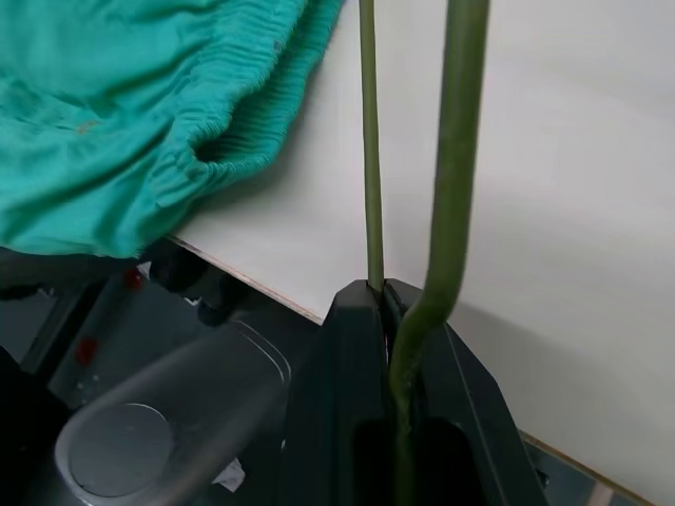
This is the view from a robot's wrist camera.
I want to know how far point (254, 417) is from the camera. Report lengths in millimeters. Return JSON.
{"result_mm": 320}
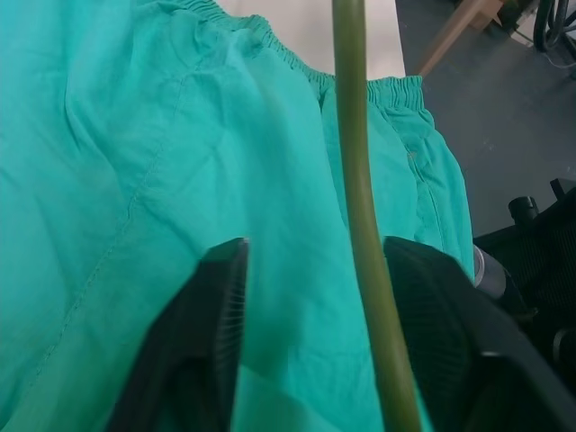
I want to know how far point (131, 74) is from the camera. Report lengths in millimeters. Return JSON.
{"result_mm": 170}
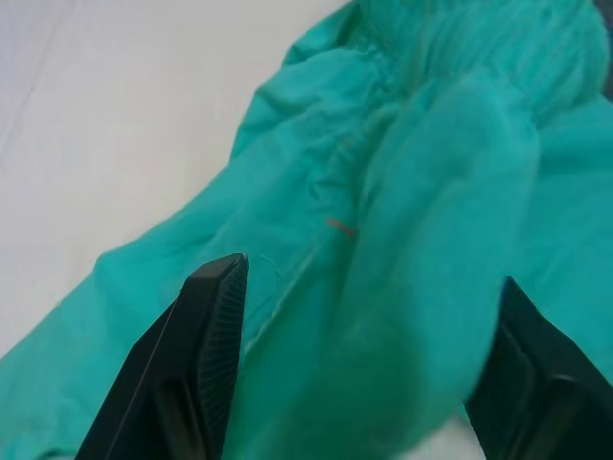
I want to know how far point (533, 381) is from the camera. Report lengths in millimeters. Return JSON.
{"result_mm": 62}
